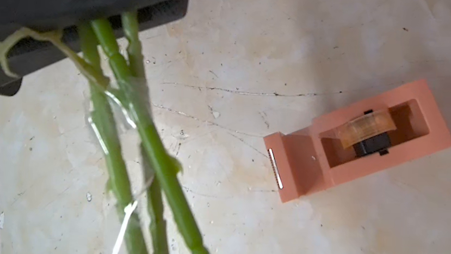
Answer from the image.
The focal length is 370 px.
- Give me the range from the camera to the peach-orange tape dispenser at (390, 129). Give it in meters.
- 0.240 meters
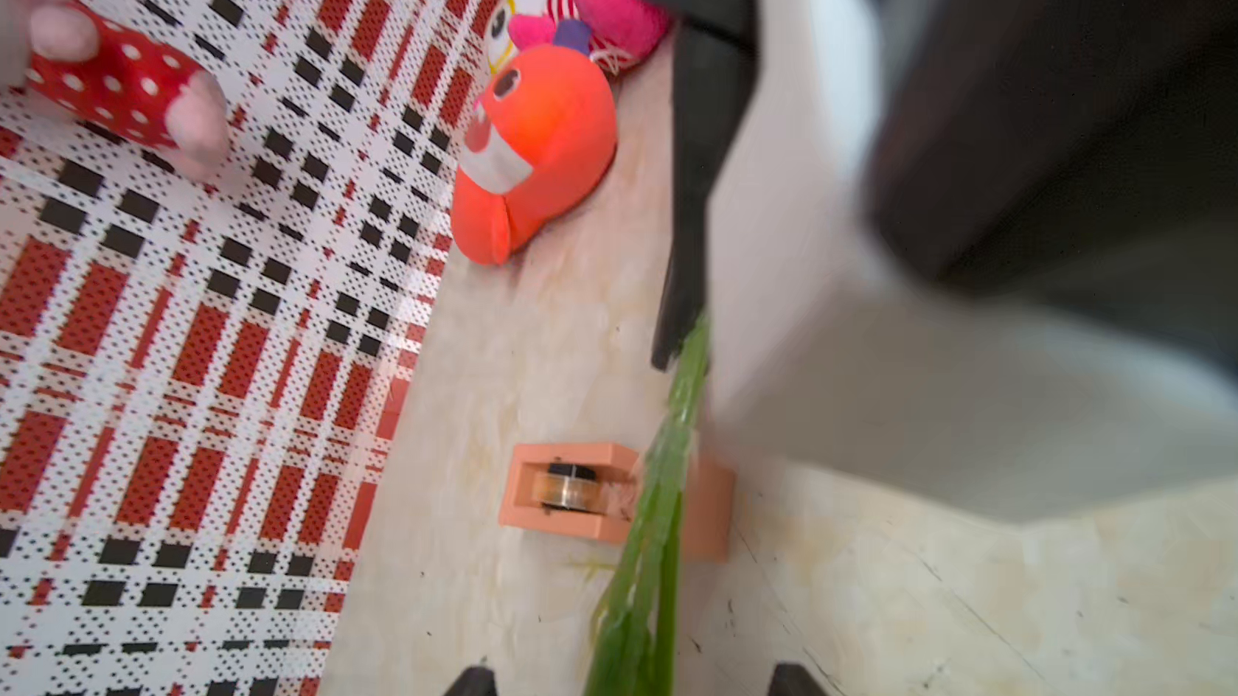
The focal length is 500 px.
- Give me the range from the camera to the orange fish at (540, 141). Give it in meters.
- 0.332 meters
